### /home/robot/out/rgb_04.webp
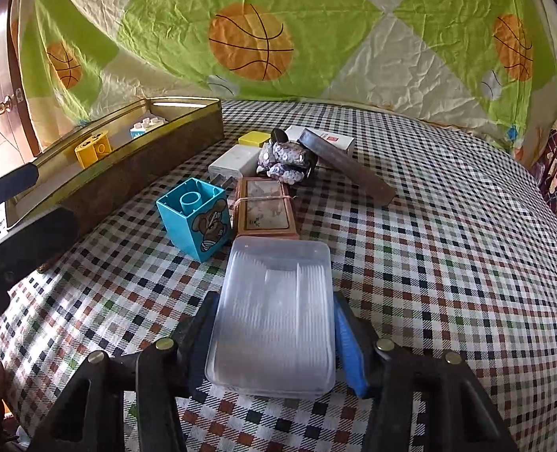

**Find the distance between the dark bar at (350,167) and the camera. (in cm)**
19.1 cm.

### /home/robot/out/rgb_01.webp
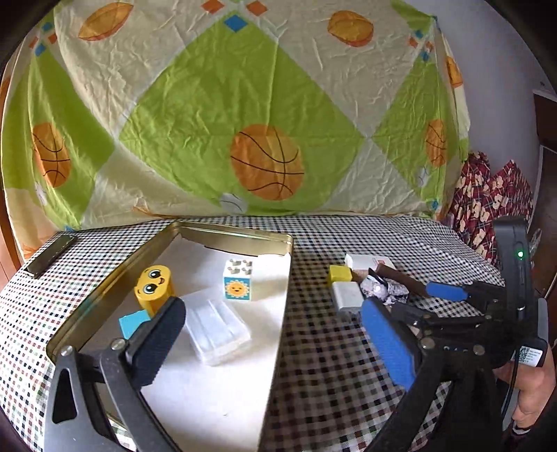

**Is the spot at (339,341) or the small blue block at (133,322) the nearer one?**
The small blue block at (133,322).

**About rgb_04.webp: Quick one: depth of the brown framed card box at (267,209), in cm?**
16.6 cm.

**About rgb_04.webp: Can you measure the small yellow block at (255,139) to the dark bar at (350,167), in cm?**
10.7 cm.

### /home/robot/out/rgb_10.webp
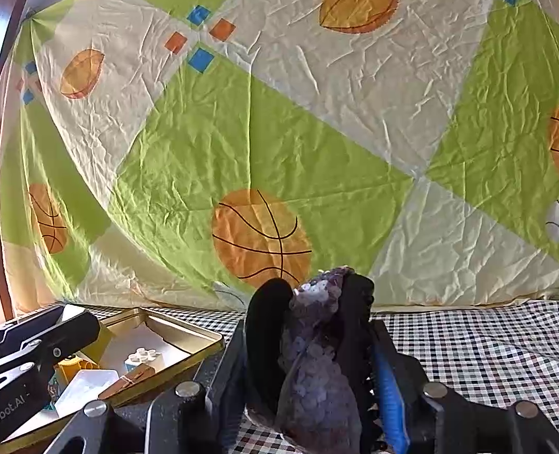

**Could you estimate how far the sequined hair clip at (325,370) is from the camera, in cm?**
9.0 cm.

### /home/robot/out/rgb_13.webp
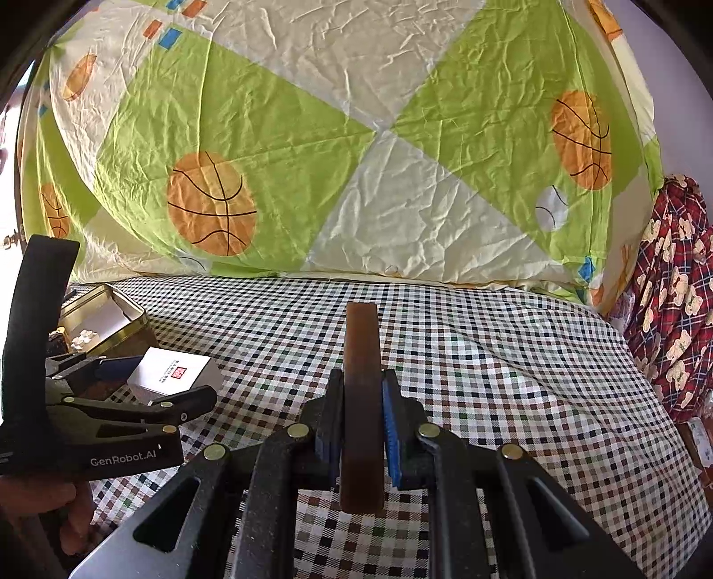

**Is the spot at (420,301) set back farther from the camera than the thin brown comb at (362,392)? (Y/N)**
Y.

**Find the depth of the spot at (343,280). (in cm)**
39.3 cm.

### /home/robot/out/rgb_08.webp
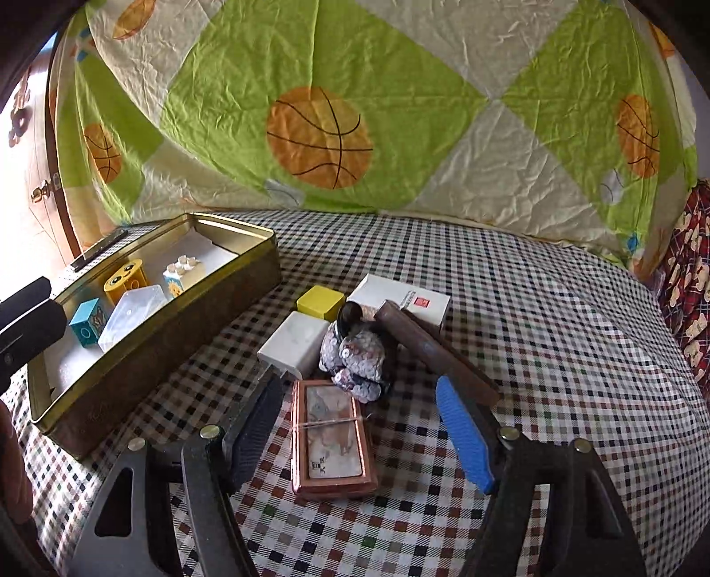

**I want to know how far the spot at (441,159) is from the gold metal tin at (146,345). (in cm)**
39.2 cm.

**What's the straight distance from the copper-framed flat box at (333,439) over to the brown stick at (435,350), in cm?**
8.0 cm.

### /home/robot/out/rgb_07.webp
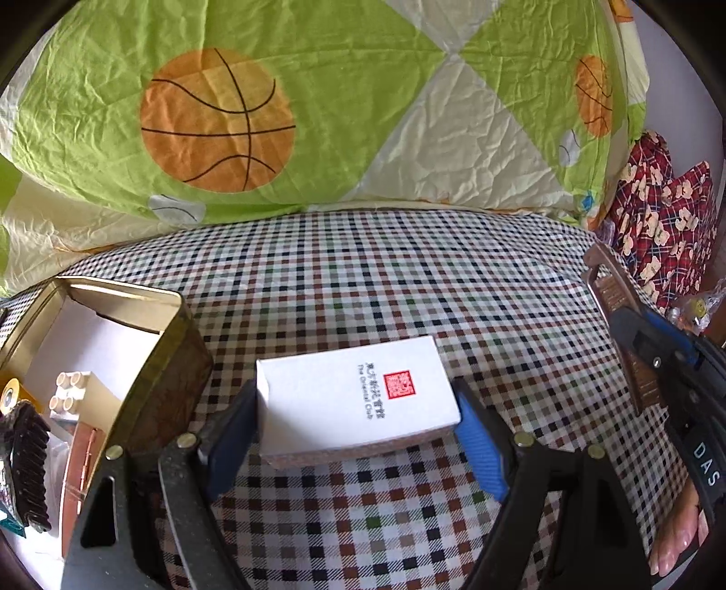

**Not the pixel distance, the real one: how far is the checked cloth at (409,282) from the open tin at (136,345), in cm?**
22.5 cm.

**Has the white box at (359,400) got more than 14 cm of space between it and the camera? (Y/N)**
N.

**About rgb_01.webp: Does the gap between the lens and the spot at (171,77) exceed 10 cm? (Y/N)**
Y.

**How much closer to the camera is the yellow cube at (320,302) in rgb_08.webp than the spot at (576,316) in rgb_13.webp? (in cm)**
6.8 cm.

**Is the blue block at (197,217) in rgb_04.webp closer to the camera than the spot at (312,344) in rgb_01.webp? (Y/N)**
Y.

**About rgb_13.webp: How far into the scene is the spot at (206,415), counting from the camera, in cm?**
18.4 cm.

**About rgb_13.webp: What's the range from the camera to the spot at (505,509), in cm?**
4.9 cm.

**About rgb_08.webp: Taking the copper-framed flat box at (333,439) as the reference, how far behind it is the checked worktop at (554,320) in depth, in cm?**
9.9 cm.

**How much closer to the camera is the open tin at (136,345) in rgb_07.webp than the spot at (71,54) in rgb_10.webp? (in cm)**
38.1 cm.

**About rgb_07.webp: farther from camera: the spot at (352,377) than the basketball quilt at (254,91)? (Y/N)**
N.

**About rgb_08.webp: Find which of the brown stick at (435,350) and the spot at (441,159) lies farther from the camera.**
The spot at (441,159).

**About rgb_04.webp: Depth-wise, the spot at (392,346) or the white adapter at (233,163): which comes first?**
The spot at (392,346).

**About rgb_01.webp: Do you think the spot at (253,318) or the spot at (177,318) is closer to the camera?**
The spot at (177,318).

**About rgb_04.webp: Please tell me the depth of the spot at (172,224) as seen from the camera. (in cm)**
13.7 cm.

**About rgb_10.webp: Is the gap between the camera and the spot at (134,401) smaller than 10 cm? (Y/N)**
N.

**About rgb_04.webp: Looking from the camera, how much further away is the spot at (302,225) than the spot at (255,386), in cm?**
10.0 cm.

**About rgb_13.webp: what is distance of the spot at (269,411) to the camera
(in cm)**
19.5 cm.

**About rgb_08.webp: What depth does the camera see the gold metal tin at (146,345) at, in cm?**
15.1 cm.

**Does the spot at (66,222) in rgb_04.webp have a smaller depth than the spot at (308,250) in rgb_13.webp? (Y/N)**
Y.

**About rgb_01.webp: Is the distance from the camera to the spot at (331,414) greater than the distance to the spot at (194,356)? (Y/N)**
N.

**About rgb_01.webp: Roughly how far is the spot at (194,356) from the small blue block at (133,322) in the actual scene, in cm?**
6.6 cm.

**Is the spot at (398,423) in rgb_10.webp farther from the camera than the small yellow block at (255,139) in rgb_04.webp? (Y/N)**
N.

